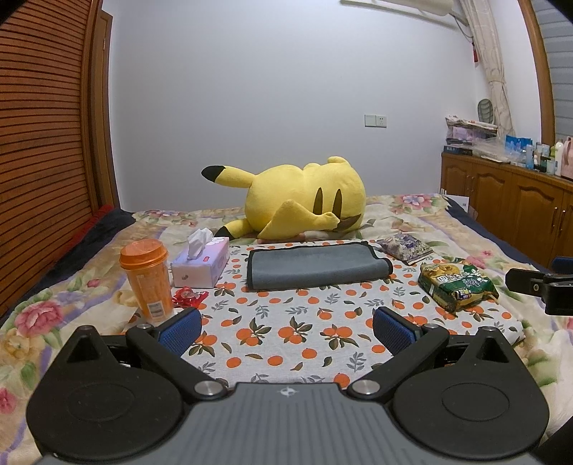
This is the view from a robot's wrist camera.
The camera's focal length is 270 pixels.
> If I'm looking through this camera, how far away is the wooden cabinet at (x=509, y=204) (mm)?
1146 mm.
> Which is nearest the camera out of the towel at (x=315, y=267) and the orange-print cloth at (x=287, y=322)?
The orange-print cloth.
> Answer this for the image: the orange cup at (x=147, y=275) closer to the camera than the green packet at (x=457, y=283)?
Yes.
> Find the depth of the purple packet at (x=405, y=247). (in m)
0.624 m.
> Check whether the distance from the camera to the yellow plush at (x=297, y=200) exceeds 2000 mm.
No.
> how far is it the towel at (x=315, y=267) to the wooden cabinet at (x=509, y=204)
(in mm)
1387 mm.
